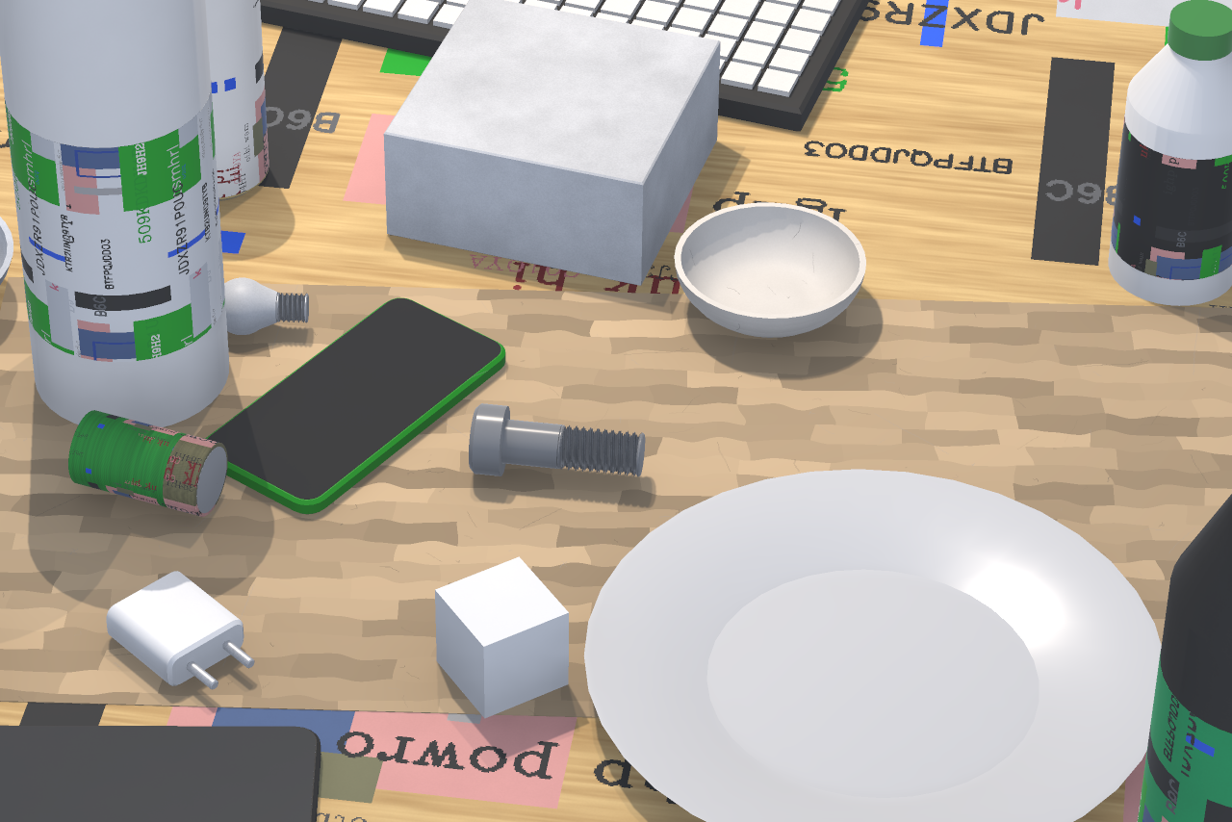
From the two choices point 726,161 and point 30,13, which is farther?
point 726,161

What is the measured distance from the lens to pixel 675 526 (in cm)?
167.0

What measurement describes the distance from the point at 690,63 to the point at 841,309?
0.161 m

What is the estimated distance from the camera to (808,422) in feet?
5.747

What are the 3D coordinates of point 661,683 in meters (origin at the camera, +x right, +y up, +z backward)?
(0.019, -0.112, -1.603)

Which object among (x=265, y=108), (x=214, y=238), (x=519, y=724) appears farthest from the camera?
(x=265, y=108)

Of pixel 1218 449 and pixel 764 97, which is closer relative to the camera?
pixel 1218 449

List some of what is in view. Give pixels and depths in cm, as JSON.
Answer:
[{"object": "bulb", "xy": [260, 306], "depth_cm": 178.1}, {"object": "cube", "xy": [501, 637], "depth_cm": 158.0}]

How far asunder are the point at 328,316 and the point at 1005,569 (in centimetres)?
35.0

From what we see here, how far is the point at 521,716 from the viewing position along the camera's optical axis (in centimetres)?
160.3

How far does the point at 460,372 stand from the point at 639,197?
11.9 centimetres

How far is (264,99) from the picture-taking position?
1.862 m

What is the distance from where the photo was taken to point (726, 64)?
6.383 ft

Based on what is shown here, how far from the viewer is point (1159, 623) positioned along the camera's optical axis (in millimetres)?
1651

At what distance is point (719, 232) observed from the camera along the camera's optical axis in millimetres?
1829

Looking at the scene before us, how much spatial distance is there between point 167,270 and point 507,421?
161mm

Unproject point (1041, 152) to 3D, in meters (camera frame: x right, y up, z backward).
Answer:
(0.208, 0.126, -1.915)

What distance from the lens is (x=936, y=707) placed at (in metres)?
1.603
